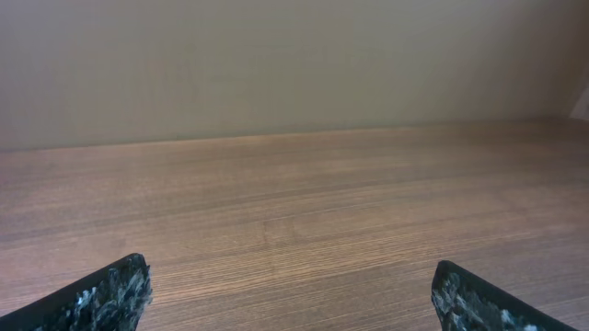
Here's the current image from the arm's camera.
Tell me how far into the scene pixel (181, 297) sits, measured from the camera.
283mm
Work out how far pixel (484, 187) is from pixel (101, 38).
673mm
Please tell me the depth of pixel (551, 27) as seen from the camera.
706mm
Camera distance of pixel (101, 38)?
482mm
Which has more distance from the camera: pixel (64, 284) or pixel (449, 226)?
pixel (449, 226)
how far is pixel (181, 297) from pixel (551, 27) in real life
953mm
